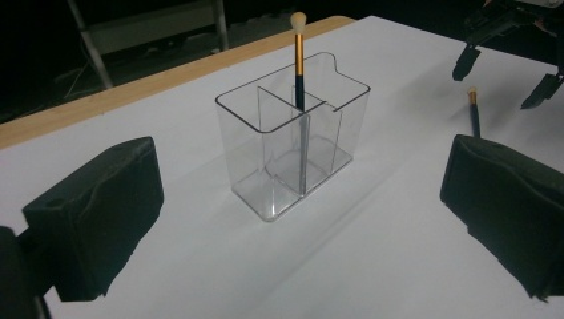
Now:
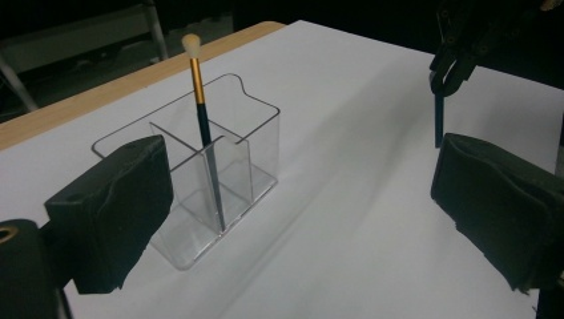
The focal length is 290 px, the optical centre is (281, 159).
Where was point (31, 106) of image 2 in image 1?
[108, 85]
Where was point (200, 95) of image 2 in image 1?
[300, 67]
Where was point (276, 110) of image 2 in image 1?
[366, 88]
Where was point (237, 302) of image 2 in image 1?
[317, 254]
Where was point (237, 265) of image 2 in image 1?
[316, 224]
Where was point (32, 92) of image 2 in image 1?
[109, 73]
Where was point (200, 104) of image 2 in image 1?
[298, 76]
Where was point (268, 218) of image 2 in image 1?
[343, 189]
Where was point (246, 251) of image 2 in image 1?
[324, 214]
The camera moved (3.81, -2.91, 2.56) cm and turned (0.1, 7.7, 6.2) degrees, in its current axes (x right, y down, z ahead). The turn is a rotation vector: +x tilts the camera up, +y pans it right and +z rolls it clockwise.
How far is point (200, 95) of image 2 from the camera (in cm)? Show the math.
Match in image 1: (300, 67)
Lens distortion: small
With the camera's turn undone = (300, 67) rotated by (-0.1, -7.7, -6.2) degrees = (251, 68)
Shift in x = 251 - 200 = 51 px
Pixels from centre = 251 - 281 = -30 px
Depth = (focal length × move right - pixels from centre × move ahead) / shift = (290 × 3.81 - (-30) × 2.56) / 51 = (1104.9 - (-76.8)) / 51 = 1181.7 / 51 = 23.2 cm
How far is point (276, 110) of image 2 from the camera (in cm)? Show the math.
Match in image 1: (366, 88)
Lens distortion: small
With the camera's turn undone = (366, 88) rotated by (-0.1, -7.7, -6.2) degrees = (317, 84)
Shift in x = 317 - 276 = 41 px
Pixels from centre = 317 - 281 = 36 px
Depth = (focal length × move right - pixels from centre × move ahead) / shift = (290 × 3.81 - 36 × 2.56) / 41 = (1104.9 - 92.16) / 41 = 1012.74 / 41 = 24.7 cm
